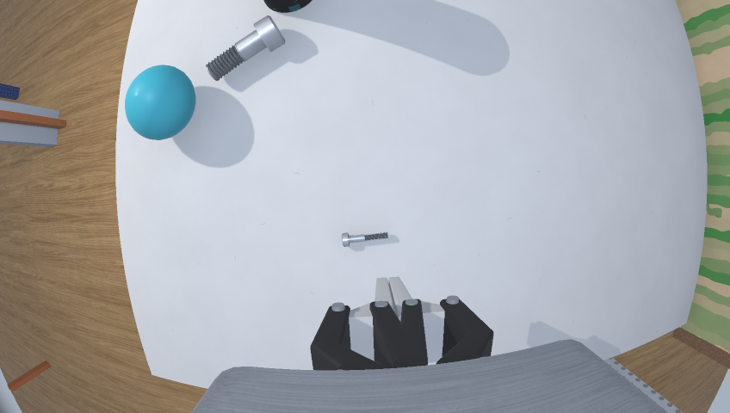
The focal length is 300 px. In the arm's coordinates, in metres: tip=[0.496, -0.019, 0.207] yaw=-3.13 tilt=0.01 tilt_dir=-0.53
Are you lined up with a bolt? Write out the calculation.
Bolt: pixel (361, 237)
Where the gripper would land: (378, 247)
Gap right in the image ≈ -0.014 m
Gap up in the image ≈ 0.010 m
Image right, in the arm's axes = (cos(yaw), sin(yaw)) = (cos(-3.13), sin(-3.13)) = (-1.000, -0.012)
Image up, in the arm's axes = (-sin(yaw), cos(yaw)) = (0.012, -1.000)
Move = gap right * image right + gap up * image up = -0.014 * (-1.000, -0.012) + 0.010 * (0.012, -1.000) = (0.014, -0.010) m
Target = tip + move = (0.496, -0.019) + (0.014, -0.010) = (0.510, -0.029) m
Distance to move = sqrt(0.014^2 + (-0.010)^2) = 0.017 m
Lined up (within 0.02 m)? 0.017 < 0.02, so yes
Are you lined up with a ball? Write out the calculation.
Ball: pixel (160, 102)
Where the gripper would land: (378, 247)
Gap right in the image ≈ -0.165 m
Gap up in the image ≈ 0.127 m
Image right, in the arm's axes = (cos(yaw), sin(yaw)) = (cos(-3.13), sin(-3.13)) = (-1.000, -0.012)
Image up, in the arm's axes = (-sin(yaw), cos(yaw)) = (0.012, -1.000)
Move = gap right * image right + gap up * image up = -0.165 * (-1.000, -0.012) + 0.127 * (0.012, -1.000) = (0.167, -0.125) m
Target = tip + move = (0.496, -0.019) + (0.167, -0.125) = (0.663, -0.144) m
Distance to move = sqrt(0.167^2 + (-0.125)^2) = 0.209 m
Lined up (within 0.02 m)? 0.209 >= 0.02, so no
